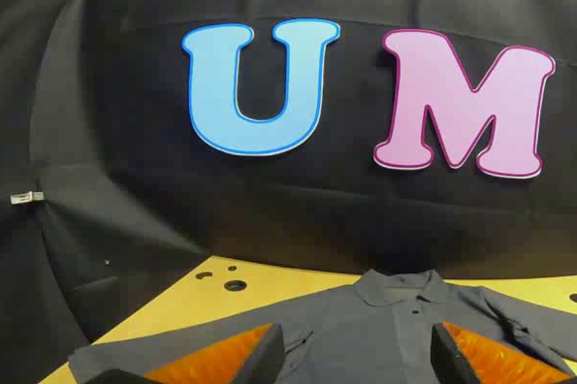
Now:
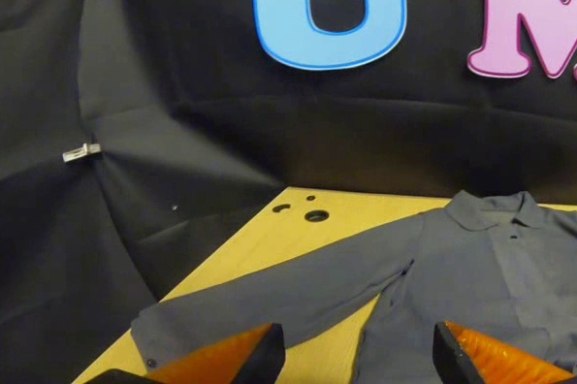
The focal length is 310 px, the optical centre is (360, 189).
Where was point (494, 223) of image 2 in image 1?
[398, 299]
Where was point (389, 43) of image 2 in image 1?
[303, 134]
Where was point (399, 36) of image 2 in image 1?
[312, 128]
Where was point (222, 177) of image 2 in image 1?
[151, 240]
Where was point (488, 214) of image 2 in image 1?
[393, 291]
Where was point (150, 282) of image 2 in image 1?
[84, 327]
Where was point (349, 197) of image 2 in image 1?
[266, 270]
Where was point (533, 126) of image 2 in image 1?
[436, 210]
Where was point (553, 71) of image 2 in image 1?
[455, 161]
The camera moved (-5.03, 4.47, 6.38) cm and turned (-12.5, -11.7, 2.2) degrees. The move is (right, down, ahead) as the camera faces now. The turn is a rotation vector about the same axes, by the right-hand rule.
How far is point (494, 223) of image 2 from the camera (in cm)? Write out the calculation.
In image 1: (398, 299)
Lens distortion: too large to triangulate
Depth ≈ 56.7 cm
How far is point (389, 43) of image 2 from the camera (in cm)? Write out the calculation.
In image 1: (303, 134)
Lens distortion: too large to triangulate
Depth ≈ 48.5 cm
